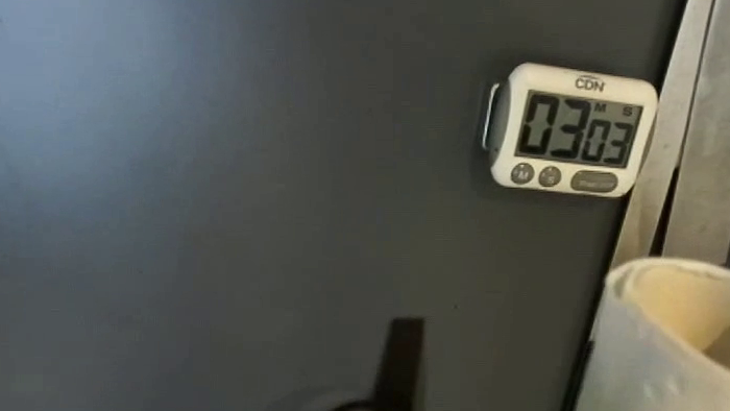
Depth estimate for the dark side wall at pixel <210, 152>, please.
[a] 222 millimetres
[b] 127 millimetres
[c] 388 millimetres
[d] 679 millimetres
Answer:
c
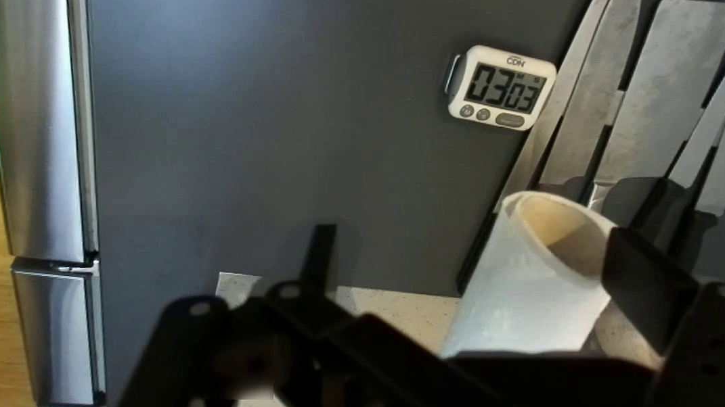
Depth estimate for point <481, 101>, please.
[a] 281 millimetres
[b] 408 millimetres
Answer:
b
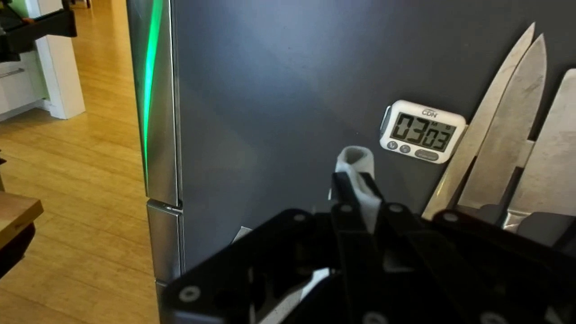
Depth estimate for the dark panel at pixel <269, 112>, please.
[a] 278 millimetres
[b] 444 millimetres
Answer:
b
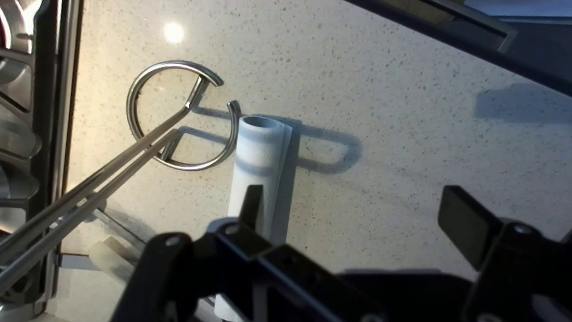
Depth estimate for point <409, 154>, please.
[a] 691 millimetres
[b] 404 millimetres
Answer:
b
